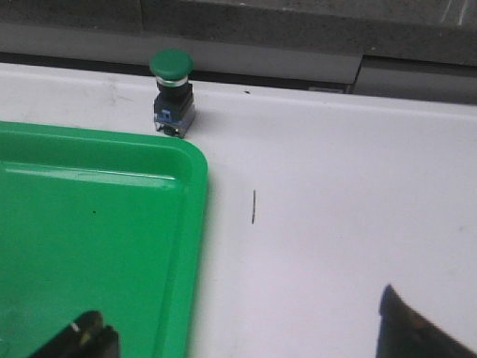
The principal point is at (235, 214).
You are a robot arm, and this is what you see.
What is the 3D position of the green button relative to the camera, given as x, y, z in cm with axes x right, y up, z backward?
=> [-5.7, 13.0, -40.3]
